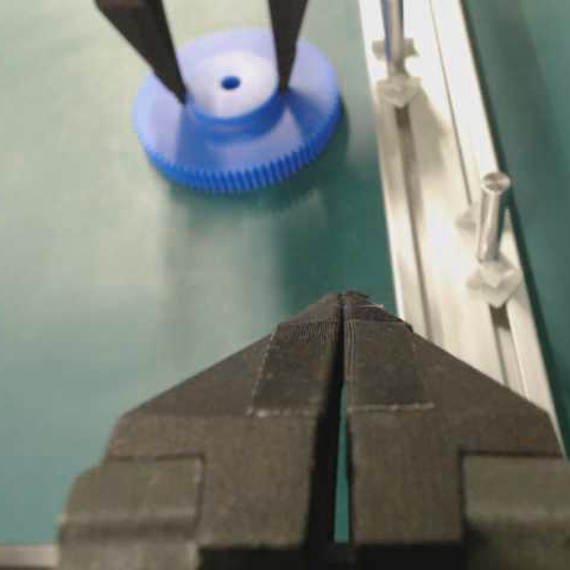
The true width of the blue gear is 11.2 cm.
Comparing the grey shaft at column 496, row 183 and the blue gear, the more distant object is the blue gear.
